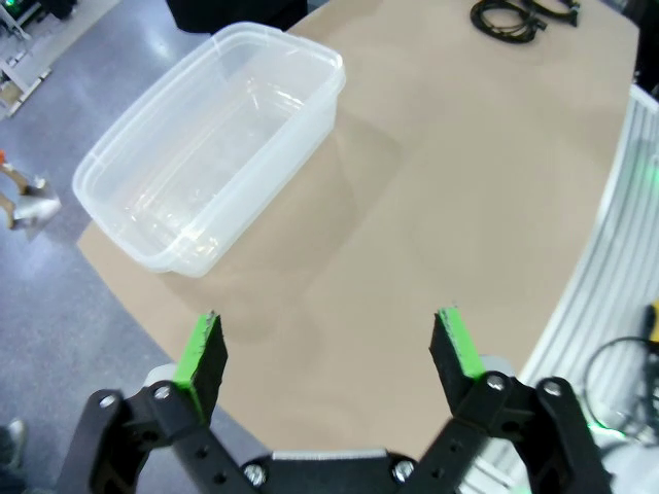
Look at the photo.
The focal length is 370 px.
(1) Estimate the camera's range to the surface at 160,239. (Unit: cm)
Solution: 45.8 centimetres
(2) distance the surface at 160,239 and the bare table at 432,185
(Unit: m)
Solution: 0.363 metres
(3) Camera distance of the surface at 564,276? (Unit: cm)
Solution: 40.7 centimetres
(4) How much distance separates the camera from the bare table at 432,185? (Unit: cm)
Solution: 46.2 centimetres
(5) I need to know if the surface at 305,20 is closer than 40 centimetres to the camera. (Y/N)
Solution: N
